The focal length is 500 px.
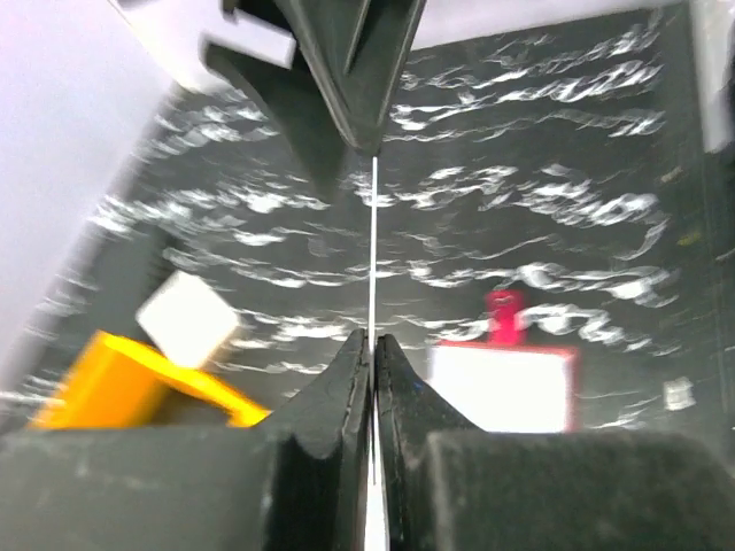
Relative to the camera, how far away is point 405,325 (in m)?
0.430

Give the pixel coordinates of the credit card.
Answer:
(373,230)

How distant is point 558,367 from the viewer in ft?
1.142

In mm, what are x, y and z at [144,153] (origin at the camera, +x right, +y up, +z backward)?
(-333, 183, -749)

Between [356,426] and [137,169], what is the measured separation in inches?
29.64

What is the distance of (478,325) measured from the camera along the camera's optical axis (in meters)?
0.405

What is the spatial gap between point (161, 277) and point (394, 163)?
29.6 cm

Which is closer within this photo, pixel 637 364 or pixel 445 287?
pixel 637 364

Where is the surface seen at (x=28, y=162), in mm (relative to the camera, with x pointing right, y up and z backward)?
(-430, 143, -636)

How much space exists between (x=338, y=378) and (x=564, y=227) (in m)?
0.373

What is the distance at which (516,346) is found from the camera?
14.97 inches

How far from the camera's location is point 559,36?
55.5 centimetres

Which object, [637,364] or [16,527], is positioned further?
[637,364]

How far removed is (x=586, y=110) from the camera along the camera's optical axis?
19.05 inches

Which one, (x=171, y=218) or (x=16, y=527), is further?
(x=171, y=218)

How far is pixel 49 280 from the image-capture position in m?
0.661

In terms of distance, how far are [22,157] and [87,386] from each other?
1.184ft

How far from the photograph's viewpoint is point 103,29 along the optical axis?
28.59 inches
